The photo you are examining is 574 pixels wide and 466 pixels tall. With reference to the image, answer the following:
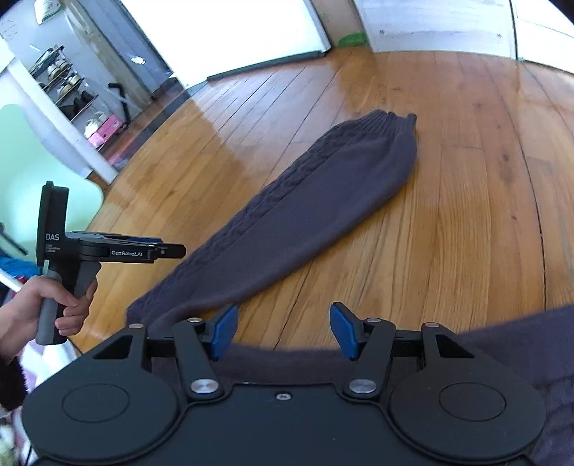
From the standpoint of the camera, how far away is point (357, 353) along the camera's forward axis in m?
0.09

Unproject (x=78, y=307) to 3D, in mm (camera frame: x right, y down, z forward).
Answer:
(-233, 66, 223)

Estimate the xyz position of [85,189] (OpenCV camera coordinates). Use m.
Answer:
(-0.728, -0.209, 0.739)

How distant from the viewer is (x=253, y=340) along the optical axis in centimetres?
30.2

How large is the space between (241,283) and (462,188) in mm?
327

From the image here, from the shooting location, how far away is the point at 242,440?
1.61 inches

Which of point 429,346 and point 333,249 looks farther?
point 333,249

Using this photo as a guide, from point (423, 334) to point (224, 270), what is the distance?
31.8 centimetres

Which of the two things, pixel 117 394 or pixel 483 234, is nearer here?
pixel 117 394

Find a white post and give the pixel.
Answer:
(53,114)

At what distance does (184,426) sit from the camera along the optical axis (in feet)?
0.14

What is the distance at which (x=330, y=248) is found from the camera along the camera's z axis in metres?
0.34

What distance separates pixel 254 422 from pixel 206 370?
0.90 inches

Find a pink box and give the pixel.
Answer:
(105, 128)

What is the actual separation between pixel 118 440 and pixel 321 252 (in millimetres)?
313

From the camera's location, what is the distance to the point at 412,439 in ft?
0.12

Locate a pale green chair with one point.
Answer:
[32, 172]

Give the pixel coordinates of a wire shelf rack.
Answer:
(67, 86)

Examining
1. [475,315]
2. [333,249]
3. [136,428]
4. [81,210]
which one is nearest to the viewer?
[136,428]

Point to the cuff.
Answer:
(384, 119)

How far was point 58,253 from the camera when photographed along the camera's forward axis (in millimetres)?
195

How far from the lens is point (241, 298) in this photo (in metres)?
0.33

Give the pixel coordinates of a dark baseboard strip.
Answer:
(265, 64)
